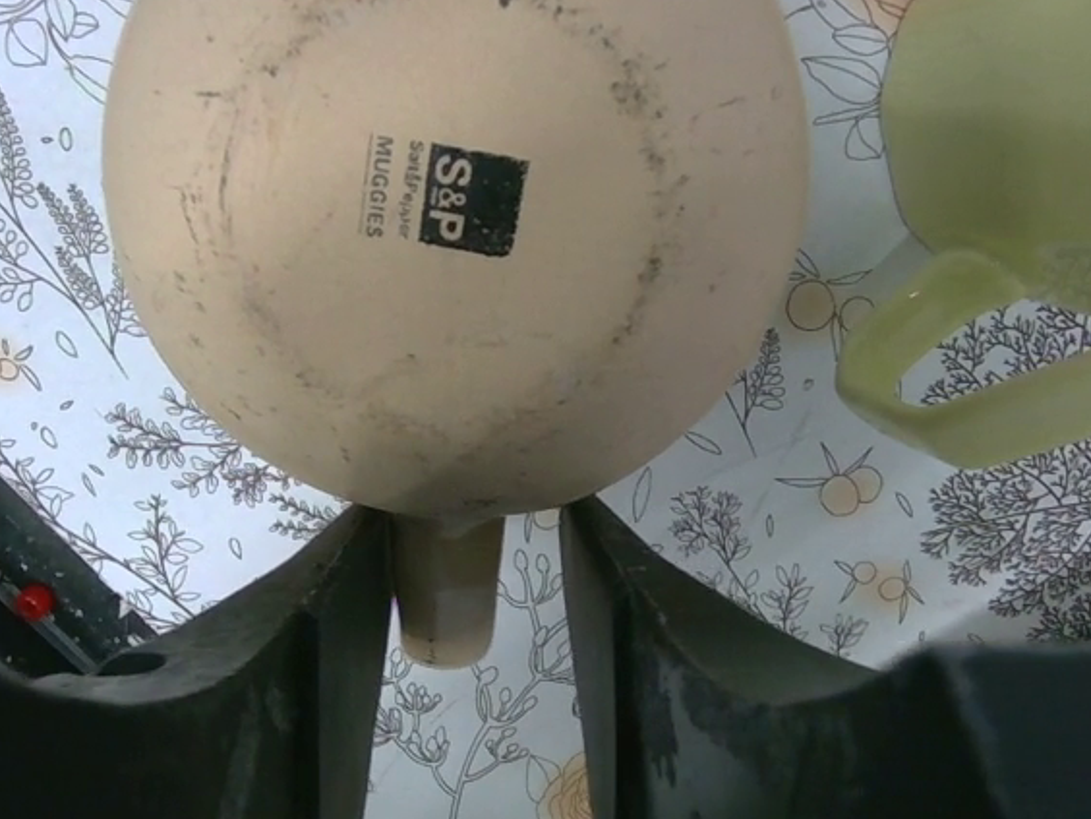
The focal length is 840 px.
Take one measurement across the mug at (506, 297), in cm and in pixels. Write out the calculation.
Real size ≈ 8.1 cm
Edge pixels: (130, 297), (776, 297)
Size in pixels = 776 - 130 = 646 px
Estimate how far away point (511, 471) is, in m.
0.107
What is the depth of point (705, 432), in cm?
19.4
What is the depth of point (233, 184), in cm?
9.2
